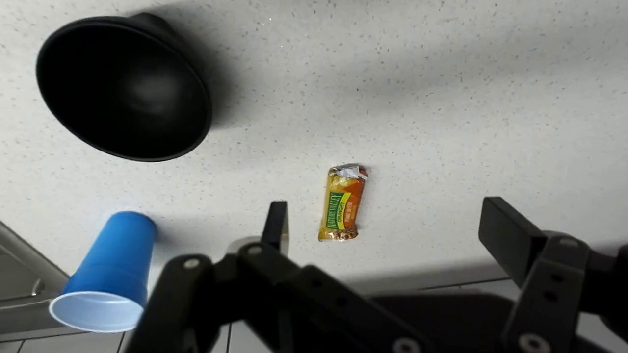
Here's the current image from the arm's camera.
[request] whether the spot at pixel (331, 71) is farther from the viewer than the snack bar at (342, 204)
Write 1 for yes and 0 for no.
[reply] 0
[request] whether the spot at pixel (376, 82) is farther from the viewer than the spot at pixel (146, 279)
Write 1 for yes and 0 for no.
[reply] 0
[request] whether the spot at pixel (454, 189) is farther from the viewer than the spot at pixel (329, 287)
Write 1 for yes and 0 for no.
[reply] 1
[request] What's the z-distance of the spot at pixel (267, 202) from the camera?
[reply] 45.2cm
